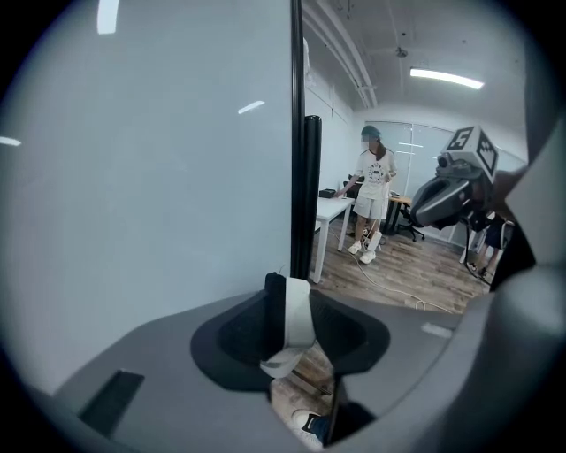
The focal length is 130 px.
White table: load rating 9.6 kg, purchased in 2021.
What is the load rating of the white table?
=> 9.6 kg
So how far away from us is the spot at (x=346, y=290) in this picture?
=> 124.8 cm.
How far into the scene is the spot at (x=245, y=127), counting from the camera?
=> 8.1 cm.
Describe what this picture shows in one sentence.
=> A fisheye view from a gripper beside a large pale, glossy panel shows an office-like room where someone in white clothes stands near a white table.
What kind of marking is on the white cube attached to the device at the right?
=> Black-and-white square marker patterns
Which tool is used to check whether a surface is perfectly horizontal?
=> A spirit level
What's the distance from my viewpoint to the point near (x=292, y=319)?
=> 9.3 cm.
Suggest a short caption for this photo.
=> Gripper's view beside a glossy panel
